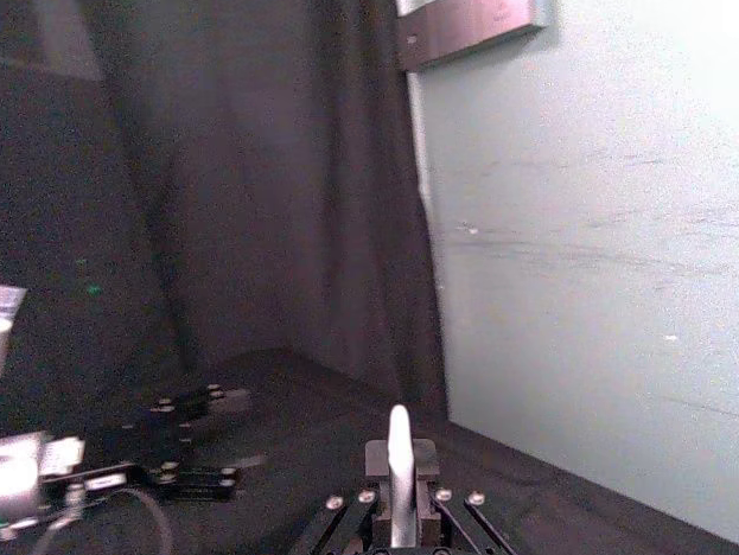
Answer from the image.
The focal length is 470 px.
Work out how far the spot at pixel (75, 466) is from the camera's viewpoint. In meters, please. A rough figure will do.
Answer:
Looks like 0.34 meters.
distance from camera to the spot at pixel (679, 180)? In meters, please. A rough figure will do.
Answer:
Close to 0.59 meters.
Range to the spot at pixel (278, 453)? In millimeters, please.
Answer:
The depth is 540 millimeters.
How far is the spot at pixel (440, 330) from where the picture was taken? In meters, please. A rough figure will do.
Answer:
Close to 0.94 meters.
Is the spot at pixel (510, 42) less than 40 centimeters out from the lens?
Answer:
No
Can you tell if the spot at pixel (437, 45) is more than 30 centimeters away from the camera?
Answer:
Yes
